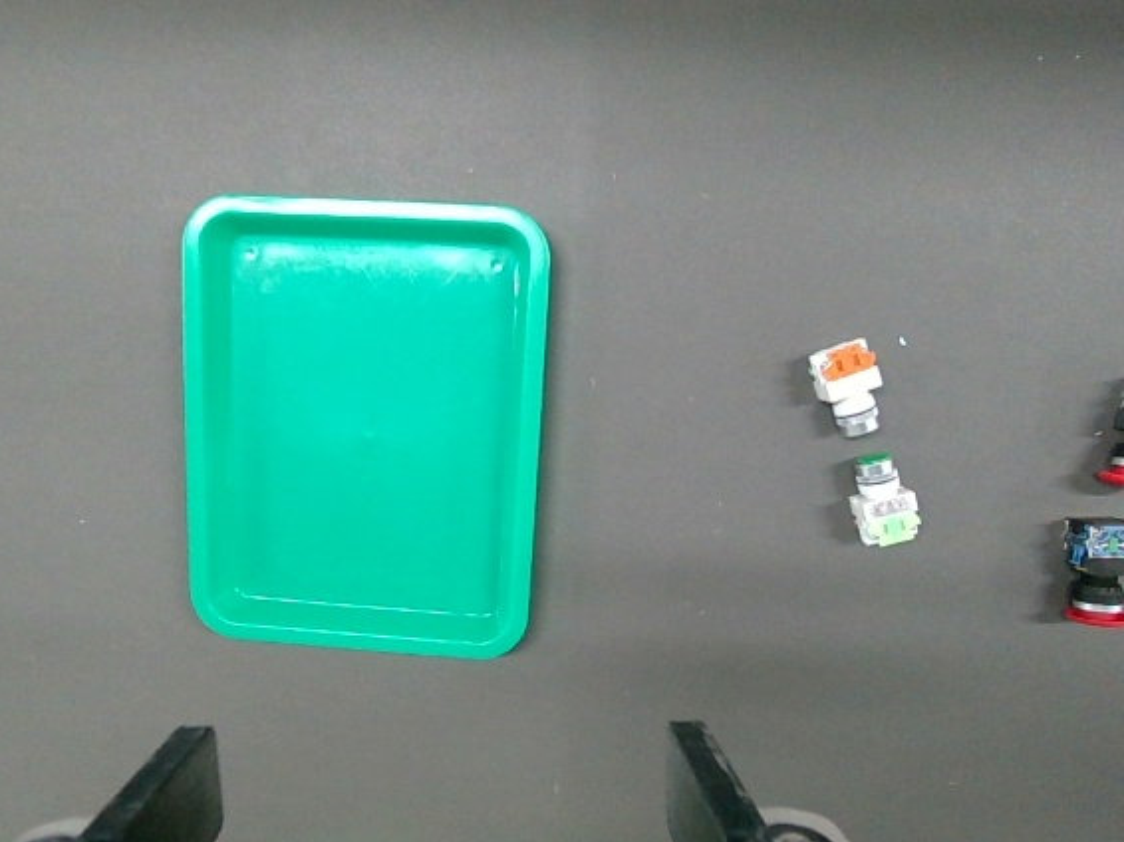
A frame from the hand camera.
(1) I want to know how far the green tray located at column 366, row 425 is from the camera.
Solution: ~593 millimetres
(2) Let's figure out how wide the green tray located at column 366, row 425 is.
Solution: ~268 millimetres
(3) How far does the green button located at column 884, row 509 lie from the point of view of this shot?
Solution: ~549 millimetres
